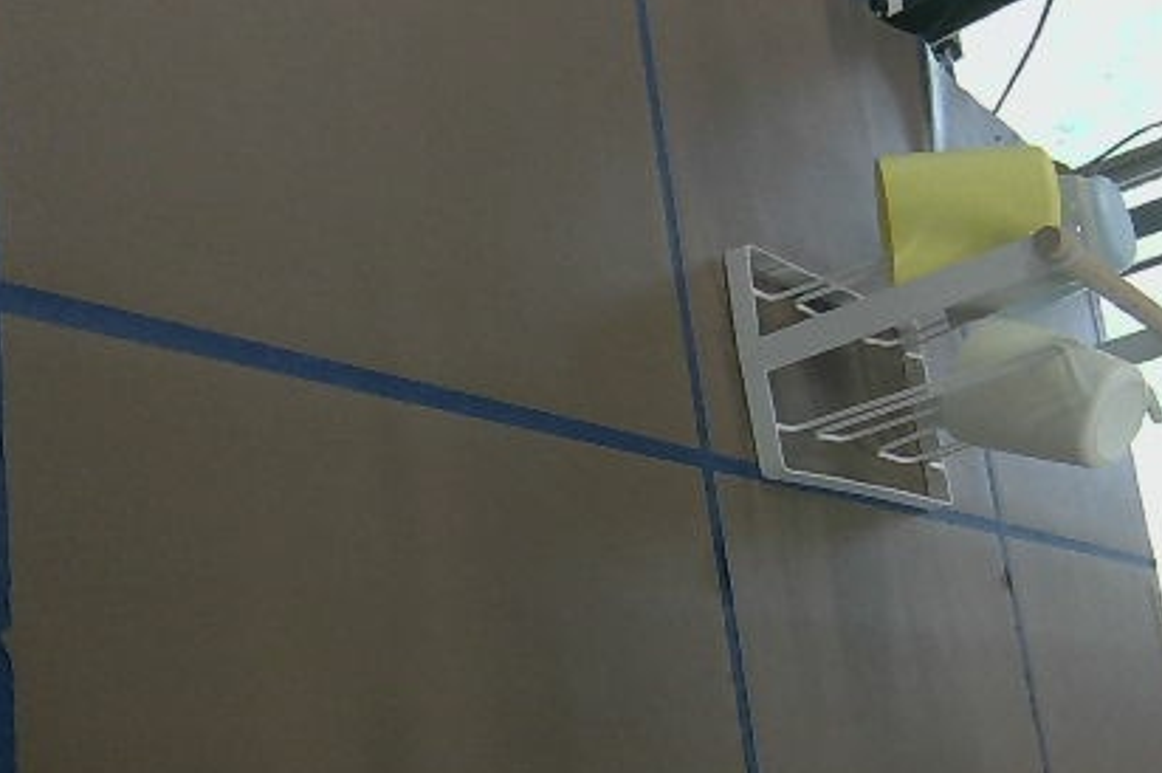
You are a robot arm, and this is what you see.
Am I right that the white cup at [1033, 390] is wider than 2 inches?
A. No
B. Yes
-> B. Yes
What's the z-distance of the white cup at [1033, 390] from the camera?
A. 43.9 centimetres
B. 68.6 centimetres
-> B. 68.6 centimetres
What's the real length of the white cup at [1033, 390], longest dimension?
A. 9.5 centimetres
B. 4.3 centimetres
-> A. 9.5 centimetres
